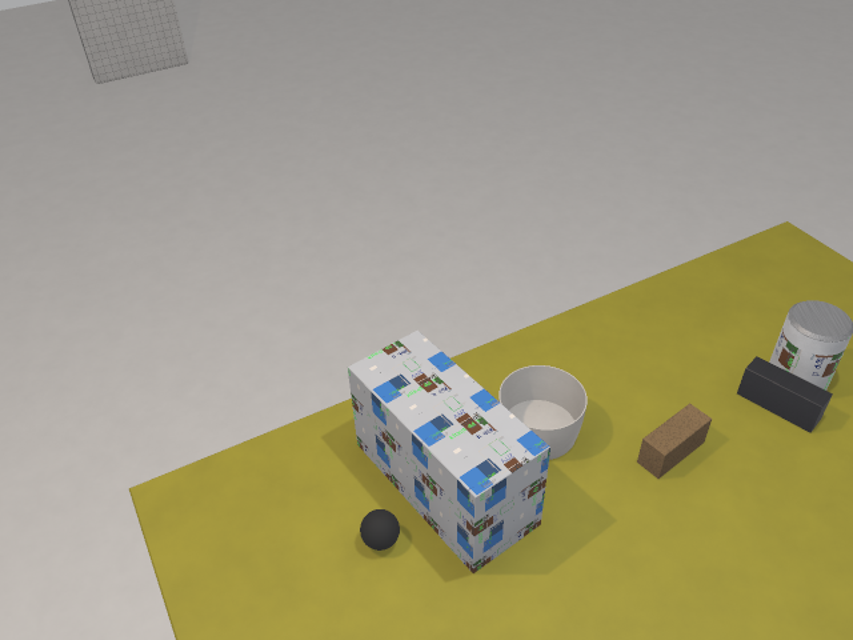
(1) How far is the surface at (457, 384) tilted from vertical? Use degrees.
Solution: 90
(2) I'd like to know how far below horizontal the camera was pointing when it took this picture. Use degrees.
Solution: 42
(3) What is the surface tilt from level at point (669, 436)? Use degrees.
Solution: 0
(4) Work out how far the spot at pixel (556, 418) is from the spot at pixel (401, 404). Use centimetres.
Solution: 24.2
